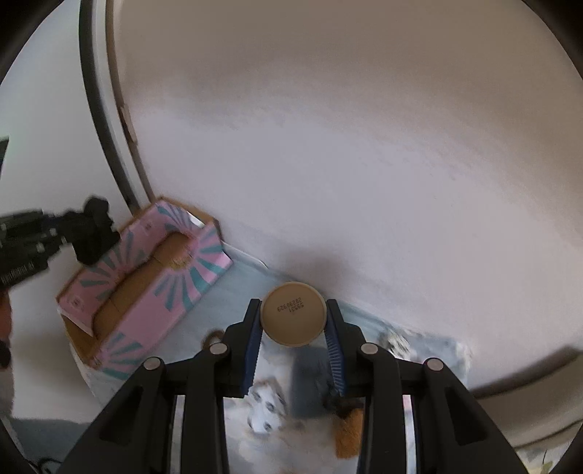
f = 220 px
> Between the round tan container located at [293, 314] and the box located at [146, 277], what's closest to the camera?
The round tan container.
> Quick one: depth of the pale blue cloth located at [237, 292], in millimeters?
352mm.
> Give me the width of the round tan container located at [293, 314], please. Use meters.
0.03m.
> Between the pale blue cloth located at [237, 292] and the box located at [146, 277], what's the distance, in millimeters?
197mm.
